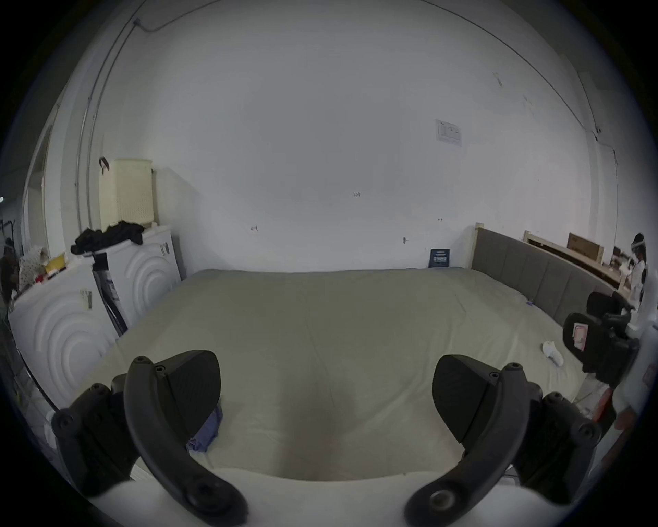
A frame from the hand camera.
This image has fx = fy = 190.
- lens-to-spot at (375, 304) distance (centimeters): 81
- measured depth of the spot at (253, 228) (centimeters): 116
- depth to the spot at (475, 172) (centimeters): 108
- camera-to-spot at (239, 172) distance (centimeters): 104
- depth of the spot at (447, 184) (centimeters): 111
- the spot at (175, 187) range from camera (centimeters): 102
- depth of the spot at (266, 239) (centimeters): 119
